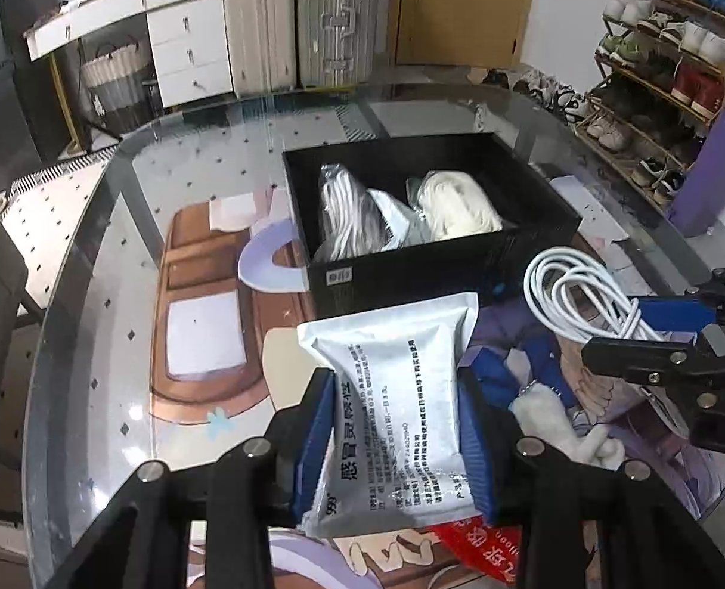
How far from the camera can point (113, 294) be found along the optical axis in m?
0.261

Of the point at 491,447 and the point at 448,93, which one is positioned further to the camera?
the point at 448,93

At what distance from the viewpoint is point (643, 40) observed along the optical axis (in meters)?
0.931

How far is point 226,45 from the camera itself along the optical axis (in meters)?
1.221

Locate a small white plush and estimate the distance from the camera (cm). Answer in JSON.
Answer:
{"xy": [564, 423], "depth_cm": 16.4}

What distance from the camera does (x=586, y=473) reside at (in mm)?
65

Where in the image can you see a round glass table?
(99, 256)

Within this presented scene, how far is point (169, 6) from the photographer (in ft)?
3.239

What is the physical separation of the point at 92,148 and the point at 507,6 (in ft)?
8.201

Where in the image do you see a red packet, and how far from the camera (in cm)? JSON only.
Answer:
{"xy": [487, 548], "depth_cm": 13.3}

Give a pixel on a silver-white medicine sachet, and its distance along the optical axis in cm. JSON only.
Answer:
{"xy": [397, 393], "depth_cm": 11.3}

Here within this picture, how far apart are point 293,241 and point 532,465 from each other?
25.0 cm

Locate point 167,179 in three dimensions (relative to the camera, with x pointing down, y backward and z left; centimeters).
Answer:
(-13.7, -38.8, 24.2)

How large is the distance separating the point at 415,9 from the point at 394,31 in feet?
0.608

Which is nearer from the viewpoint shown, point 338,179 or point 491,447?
point 491,447

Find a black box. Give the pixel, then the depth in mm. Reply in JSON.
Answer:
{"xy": [433, 268], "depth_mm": 196}

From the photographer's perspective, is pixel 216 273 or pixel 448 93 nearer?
pixel 216 273

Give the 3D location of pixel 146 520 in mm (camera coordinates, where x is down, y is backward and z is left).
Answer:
(44, -52, 43)

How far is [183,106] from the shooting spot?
1.409 m

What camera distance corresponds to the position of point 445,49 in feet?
6.060

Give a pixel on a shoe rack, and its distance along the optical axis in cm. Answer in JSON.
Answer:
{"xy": [666, 65], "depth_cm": 85.7}

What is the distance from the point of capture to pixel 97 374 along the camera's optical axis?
0.211 metres

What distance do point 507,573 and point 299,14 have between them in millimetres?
1705
